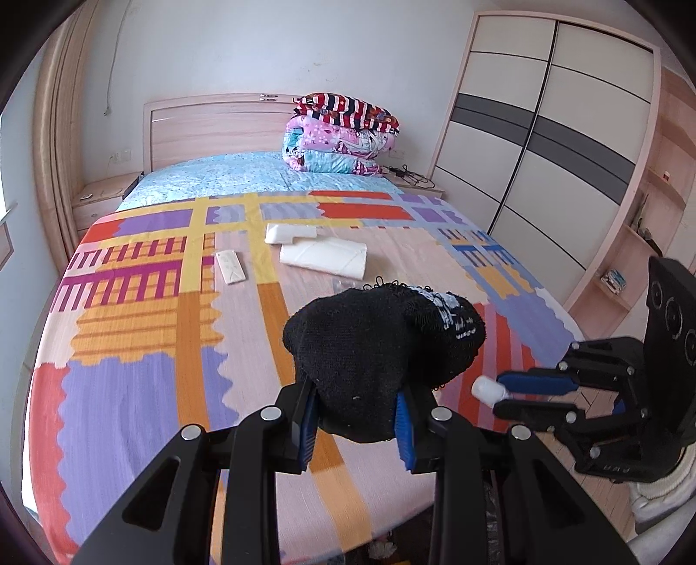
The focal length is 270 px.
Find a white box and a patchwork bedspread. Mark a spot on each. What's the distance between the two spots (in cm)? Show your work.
White box: pixel (289, 234), depth ≈ 28.8 cm
Patchwork bedspread: pixel (131, 330), depth ≈ 18.7 cm
Offset across the image ≈ 17.5 cm
Depth offset = 28.8 - 18.7 = 10.1 cm
Total distance = √(offset across the image² + depth offset²) = √(17.5² + 10.1²) = 20.2 cm
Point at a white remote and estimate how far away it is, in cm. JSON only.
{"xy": [231, 267], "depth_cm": 27.7}
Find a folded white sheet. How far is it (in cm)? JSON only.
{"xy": [324, 257], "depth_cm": 29.8}
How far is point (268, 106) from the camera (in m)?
1.40
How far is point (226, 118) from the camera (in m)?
1.34
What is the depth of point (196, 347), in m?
0.20
